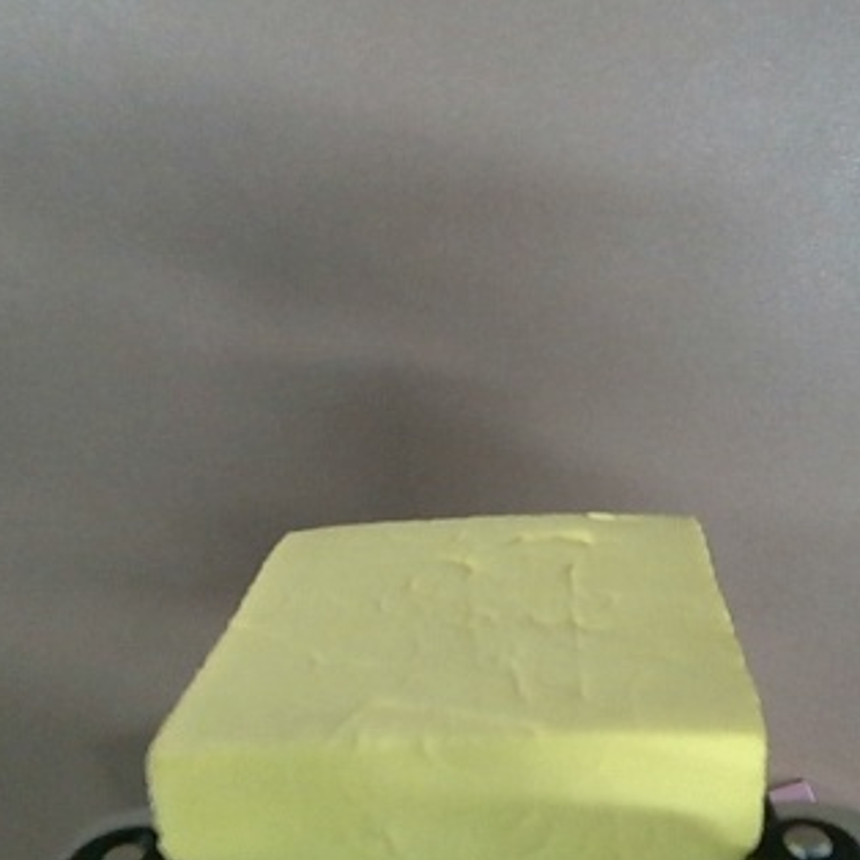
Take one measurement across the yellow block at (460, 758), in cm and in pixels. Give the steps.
Physical size ≈ 6.3 cm
Edges: (149, 758), (765, 758)
Size in the image = 765 − 149 = 616 px
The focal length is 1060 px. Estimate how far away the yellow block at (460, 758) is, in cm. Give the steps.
Distance = focal length × physical size / size in the image = 1060 × 6.3 / 616 = 10.8 cm
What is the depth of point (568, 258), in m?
0.27
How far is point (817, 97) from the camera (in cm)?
25.7
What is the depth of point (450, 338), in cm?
27.5
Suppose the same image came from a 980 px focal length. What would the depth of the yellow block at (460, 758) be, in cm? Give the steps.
Distance = focal length × physical size / size in the image = 980 × 6.3 / 616 = 10.0 cm
